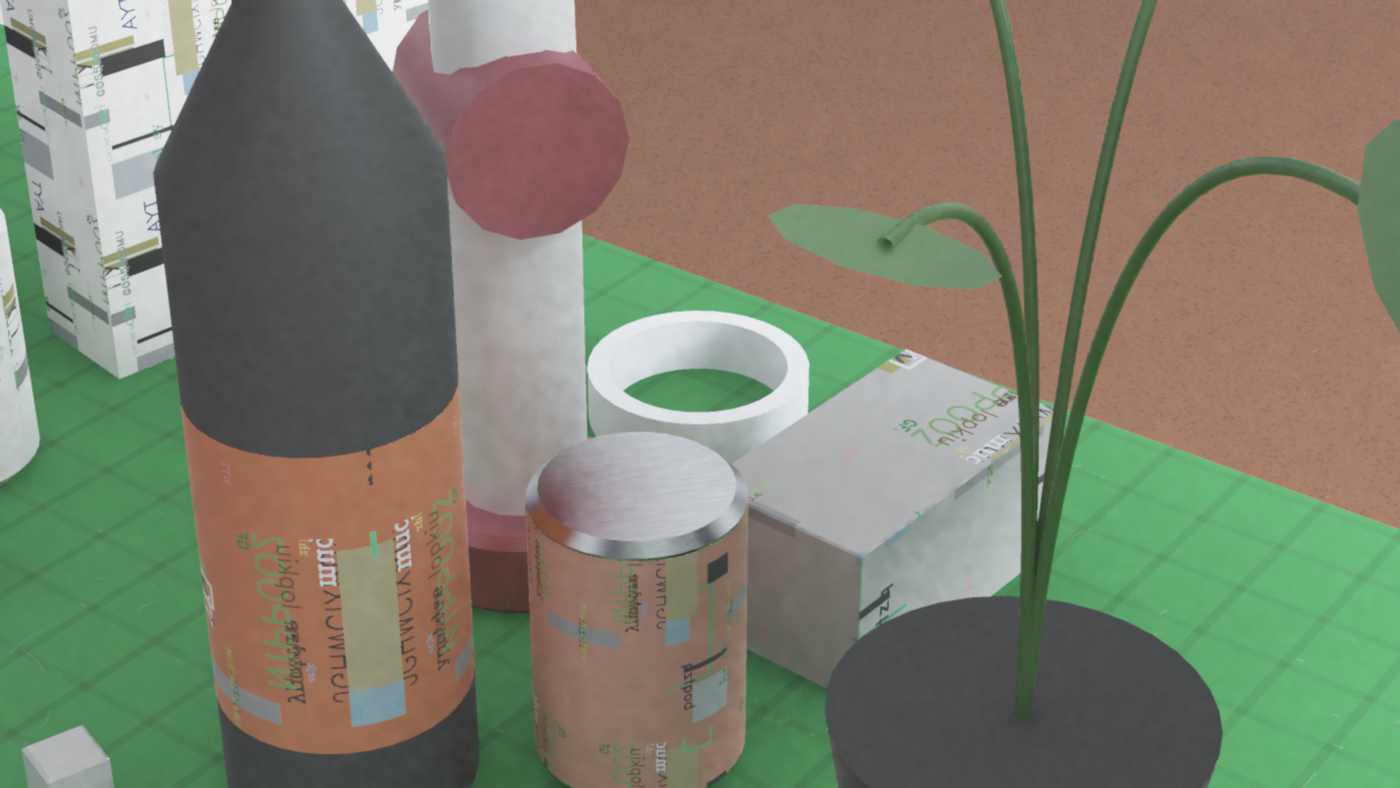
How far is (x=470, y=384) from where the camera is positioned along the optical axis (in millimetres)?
941

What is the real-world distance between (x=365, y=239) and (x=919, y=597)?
11.21 inches

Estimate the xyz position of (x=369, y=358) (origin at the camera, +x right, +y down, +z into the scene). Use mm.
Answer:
(-99, -11, 765)

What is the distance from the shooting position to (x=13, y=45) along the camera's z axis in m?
1.075

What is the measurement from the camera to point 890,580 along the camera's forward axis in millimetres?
911

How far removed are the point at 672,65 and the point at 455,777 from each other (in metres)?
2.184

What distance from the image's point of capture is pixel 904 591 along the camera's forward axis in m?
0.922

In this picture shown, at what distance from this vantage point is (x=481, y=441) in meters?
0.952

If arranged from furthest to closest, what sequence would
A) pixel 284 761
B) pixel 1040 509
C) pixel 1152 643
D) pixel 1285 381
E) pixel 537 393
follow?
1. pixel 1285 381
2. pixel 537 393
3. pixel 284 761
4. pixel 1152 643
5. pixel 1040 509

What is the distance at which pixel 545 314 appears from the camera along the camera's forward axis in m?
0.923

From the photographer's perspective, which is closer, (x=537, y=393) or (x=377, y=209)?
(x=377, y=209)

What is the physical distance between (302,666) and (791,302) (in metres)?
1.712

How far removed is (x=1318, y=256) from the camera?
8.498 ft

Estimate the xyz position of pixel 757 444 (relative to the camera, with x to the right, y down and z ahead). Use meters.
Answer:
(0.024, 0.021, 1.054)

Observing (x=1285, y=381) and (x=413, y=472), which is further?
(x=1285, y=381)

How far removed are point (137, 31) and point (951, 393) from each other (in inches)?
14.47

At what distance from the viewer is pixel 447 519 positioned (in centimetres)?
81.9

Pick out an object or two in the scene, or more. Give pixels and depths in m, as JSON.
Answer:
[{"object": "can", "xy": [638, 612], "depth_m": 0.828}, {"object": "box", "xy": [881, 509], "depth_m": 0.914}]
